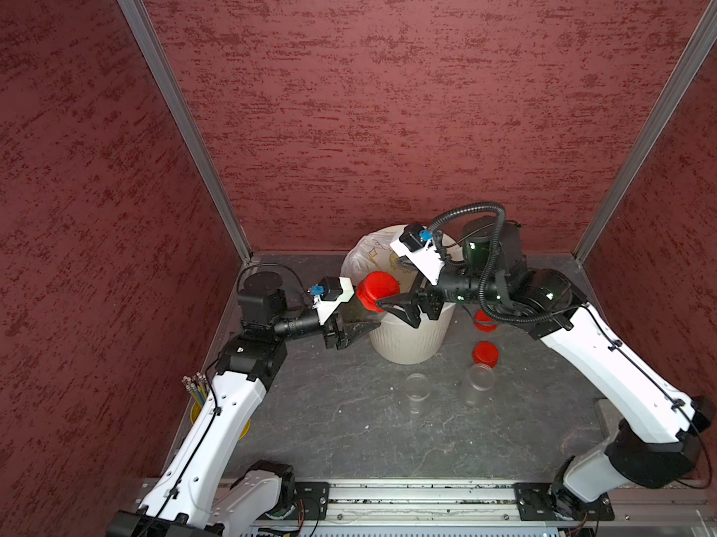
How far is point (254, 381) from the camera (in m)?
0.493
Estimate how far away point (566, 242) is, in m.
1.231
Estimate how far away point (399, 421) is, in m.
0.873
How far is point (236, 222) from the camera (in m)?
1.148
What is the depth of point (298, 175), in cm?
102.6
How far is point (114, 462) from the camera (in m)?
0.694
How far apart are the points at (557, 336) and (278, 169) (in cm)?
89.2
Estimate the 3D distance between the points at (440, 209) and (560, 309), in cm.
74.1
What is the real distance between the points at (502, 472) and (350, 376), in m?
0.435
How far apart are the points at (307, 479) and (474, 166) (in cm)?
91.3
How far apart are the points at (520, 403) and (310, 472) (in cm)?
54.3
